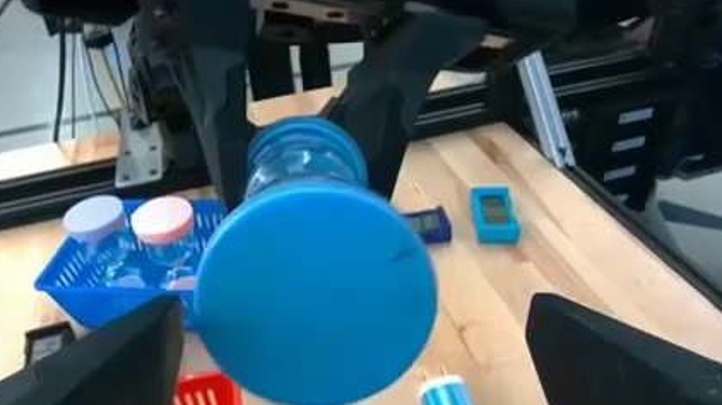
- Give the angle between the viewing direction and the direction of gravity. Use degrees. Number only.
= 53
